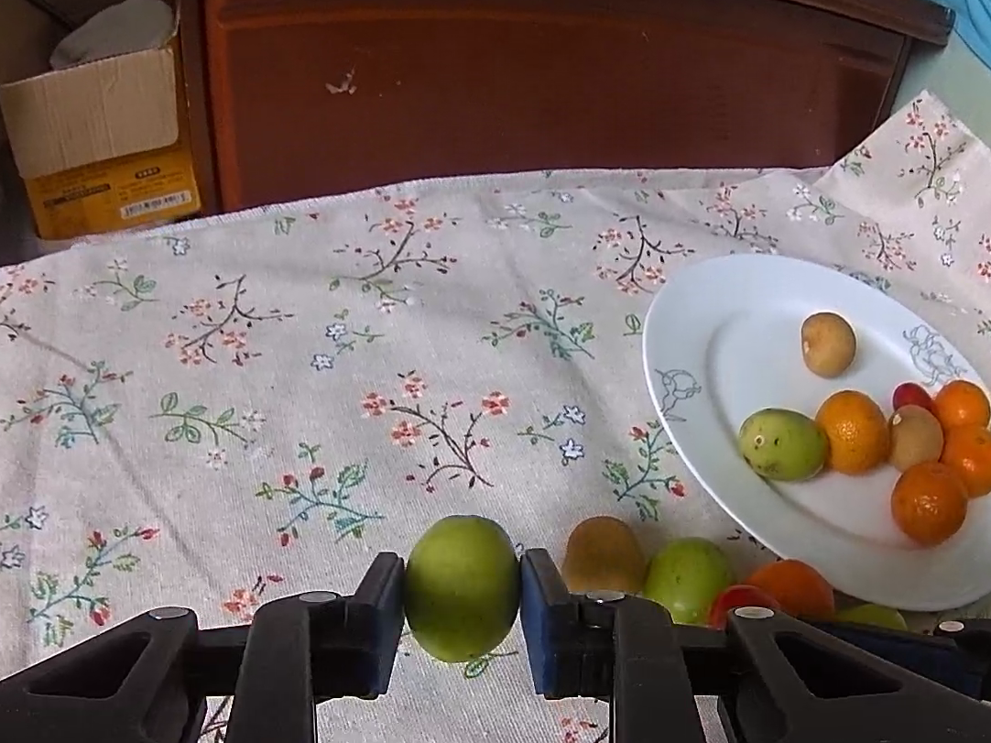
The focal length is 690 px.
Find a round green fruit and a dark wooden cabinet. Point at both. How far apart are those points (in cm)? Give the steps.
Round green fruit: pixel (464, 589), depth ≈ 13.8 cm
Dark wooden cabinet: pixel (538, 71), depth ≈ 32.3 cm
Difference in the image plane ≈ 21.3 cm
Depth difference = 32.3 - 13.8 = 18.5 cm
Distance = sqrt(difference in the image plane^2 + depth difference^2) = sqrt(21.3^2 + 18.5^2) = 28.2 cm
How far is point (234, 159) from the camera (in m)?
0.312
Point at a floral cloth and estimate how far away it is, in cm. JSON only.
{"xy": [245, 394], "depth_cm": 25.8}
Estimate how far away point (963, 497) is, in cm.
21.3
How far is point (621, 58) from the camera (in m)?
0.328
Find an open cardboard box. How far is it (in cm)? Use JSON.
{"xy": [101, 128], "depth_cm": 38.0}
